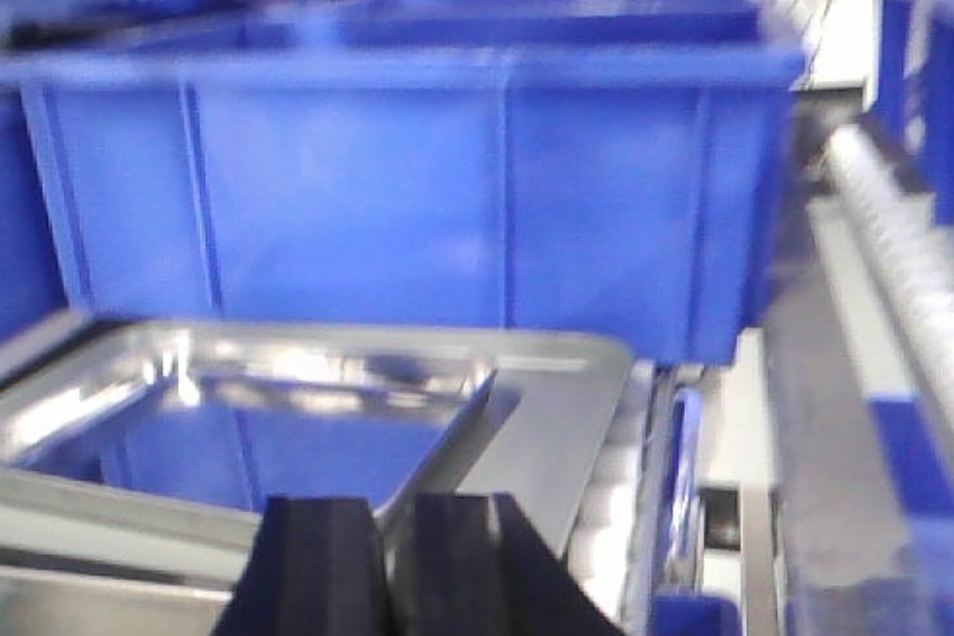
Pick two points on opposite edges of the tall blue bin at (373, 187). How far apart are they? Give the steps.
True size ~ 43.1 cm
Edge pixels: (44, 191), (777, 184)
Apparent size = sqrt((777 - 44)**2 + (191 - 184)**2) = 733 px
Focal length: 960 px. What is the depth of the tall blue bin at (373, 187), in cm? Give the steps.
Depth = focal length * true size / apparent size = 960 * 43.1 / 733 = 56.4 cm
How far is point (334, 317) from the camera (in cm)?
58.5
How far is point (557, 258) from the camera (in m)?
0.533
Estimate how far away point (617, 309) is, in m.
0.536
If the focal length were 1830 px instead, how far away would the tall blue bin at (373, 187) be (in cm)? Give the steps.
Depth = focal length * true size / apparent size = 1830 * 43.1 / 733 = 107.6 cm
